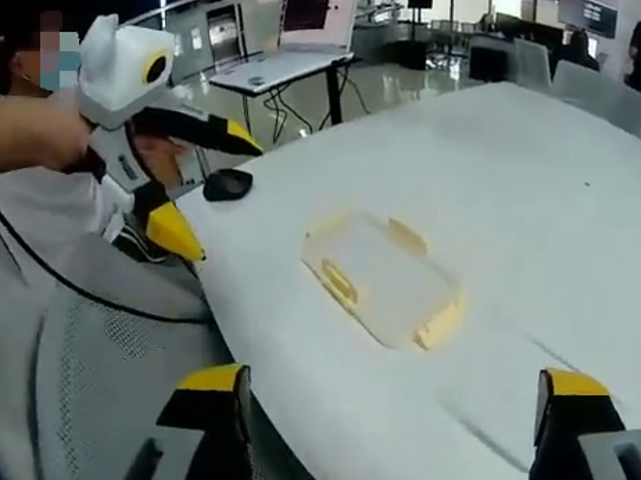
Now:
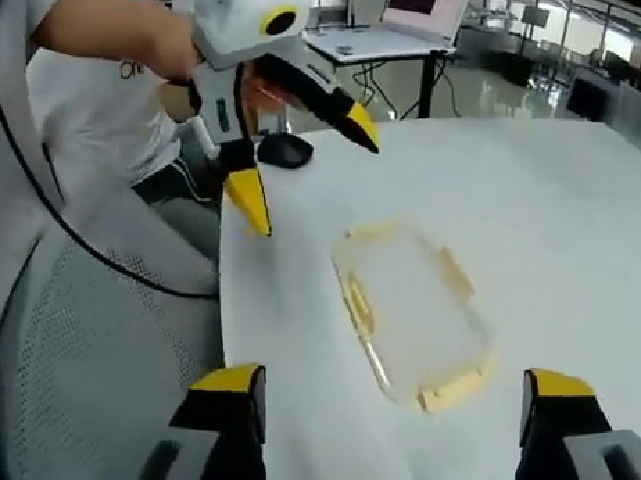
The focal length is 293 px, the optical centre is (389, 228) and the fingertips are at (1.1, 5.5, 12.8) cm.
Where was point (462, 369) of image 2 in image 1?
[442, 306]
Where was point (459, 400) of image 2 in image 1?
[448, 329]
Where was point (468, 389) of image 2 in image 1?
[452, 318]
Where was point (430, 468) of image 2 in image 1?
[447, 391]
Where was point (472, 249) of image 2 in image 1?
[416, 215]
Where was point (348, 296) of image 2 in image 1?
[327, 280]
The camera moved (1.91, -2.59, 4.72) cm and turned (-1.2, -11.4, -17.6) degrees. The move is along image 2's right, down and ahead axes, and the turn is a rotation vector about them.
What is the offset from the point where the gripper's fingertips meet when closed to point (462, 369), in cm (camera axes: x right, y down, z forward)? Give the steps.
Match in image 1: (442, 306)
Lens distortion: too large to triangulate
Depth by eye ≈ 22.2 cm
Right of the camera ≈ 6.2 cm
Down from the camera ≈ 11.9 cm
Offset = (right, down, depth) − fingertips = (6.2, 11.9, 22.2) − (1.1, 5.5, 12.8) = (5.1, 6.4, 9.4) cm
Would closing now pinch that exact spot? no
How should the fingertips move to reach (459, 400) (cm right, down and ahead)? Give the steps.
Match in image 1: (448, 329)
Lens distortion: too large to triangulate
Depth by eye ≈ 20.3 cm
Right of the camera ≈ 5.7 cm
Down from the camera ≈ 13.9 cm
Offset = (right, down, depth) − fingertips = (5.7, 13.9, 20.3) − (1.1, 5.5, 12.8) = (4.6, 8.4, 7.5) cm
Would closing now pinch that exact spot? no
